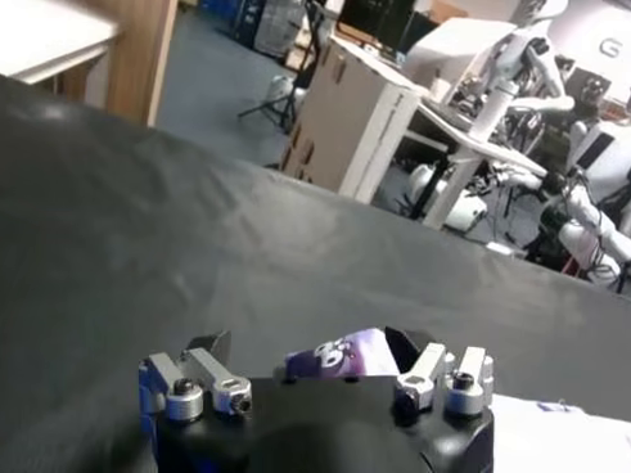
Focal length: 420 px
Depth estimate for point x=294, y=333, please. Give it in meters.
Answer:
Approx. 0.311 m.
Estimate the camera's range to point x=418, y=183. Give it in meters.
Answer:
Approx. 3.076 m.
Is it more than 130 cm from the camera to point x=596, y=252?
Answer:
Yes.
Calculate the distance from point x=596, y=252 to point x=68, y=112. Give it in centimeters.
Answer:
Approx. 209.1 cm.
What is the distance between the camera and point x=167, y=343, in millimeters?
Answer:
Approx. 256 mm.
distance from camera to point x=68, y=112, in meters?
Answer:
Approx. 0.446 m.
